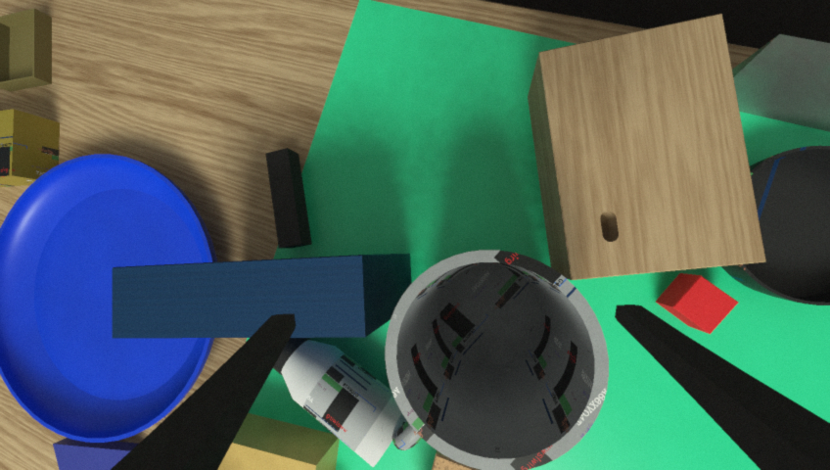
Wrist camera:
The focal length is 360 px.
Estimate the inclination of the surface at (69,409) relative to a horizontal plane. 34°
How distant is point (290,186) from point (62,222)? 0.236 m
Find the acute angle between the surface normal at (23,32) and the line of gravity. 0°
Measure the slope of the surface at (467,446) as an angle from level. 89°
